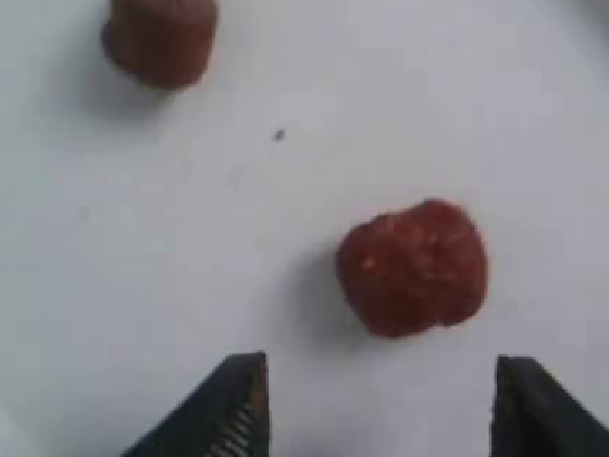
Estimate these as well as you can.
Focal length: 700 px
Which direction, left or right, aligns the end effector with the white tray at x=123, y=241?
=> Left
Up or down, in the image from the gripper's camera, to point the fingers at the white tray?
=> Up
How far in front of the end effector tip, along its axis, is the white tray?
=> 3.8 centimeters
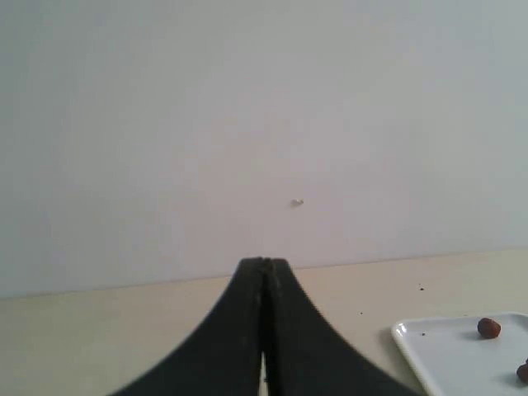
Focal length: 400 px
Which direction, left or right, aligns the end effector with the white tray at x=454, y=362?
=> Right
Up or down, in the image from the gripper's camera, to point the fingers at the white tray?
=> Down
How far in front of the end effector tip, along its axis, is the white tray?
=> 26.1 centimeters
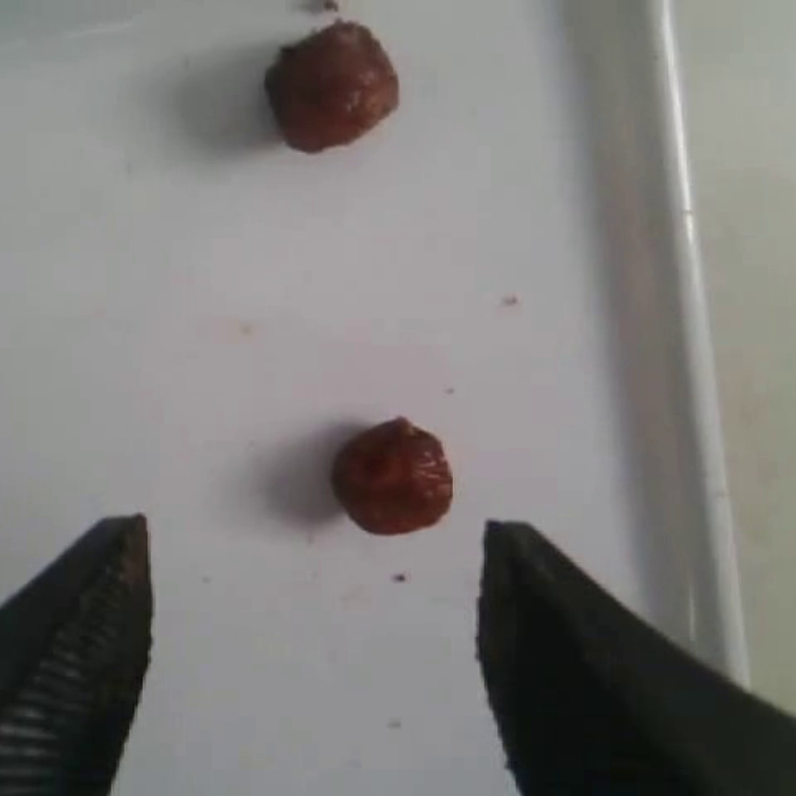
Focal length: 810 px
Which direction, left or right, aligns the end effector with the white tray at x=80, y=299?
=> Left
Up or down, in the image from the gripper's camera, to point the fingers at the white tray?
=> Up
How far in front of the end effector tip, along its axis, is the white tray?
=> 6.1 centimeters
